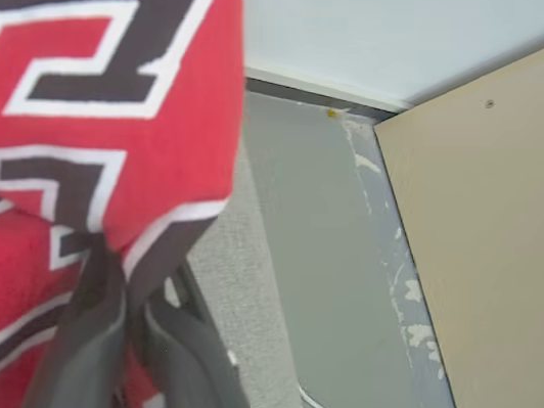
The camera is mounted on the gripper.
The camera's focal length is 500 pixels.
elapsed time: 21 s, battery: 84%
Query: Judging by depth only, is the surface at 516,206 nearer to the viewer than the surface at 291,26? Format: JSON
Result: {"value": false}
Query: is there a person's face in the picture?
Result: no, there's no face anywhere in view.
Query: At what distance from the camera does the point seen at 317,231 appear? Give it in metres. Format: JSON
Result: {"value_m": 0.857}
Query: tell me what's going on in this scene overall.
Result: the gripper's dark fingers are at the lower left, with a patterned fabric hanging in front of them. behind that is a plain grey surface with worn, chipped paint along one edge, plus a beige panel on the right and a pale surface at the top.
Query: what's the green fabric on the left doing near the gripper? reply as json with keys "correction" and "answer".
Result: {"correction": "the fabric is red, black and white, not green", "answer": "it's bunched up at the gripper's fingers"}
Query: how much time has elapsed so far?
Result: 21 seconds
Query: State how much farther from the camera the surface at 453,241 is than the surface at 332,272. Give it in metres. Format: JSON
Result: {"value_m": 0.148}
